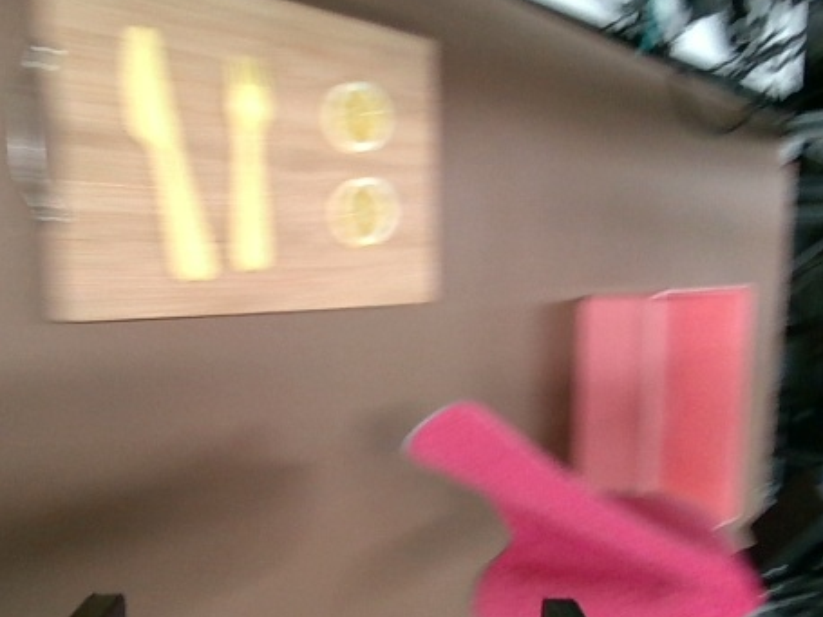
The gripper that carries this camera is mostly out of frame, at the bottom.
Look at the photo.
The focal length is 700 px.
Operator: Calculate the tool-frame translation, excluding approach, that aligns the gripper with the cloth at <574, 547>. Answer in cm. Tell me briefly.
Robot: Shift 13.8 cm right and 9.7 cm down.
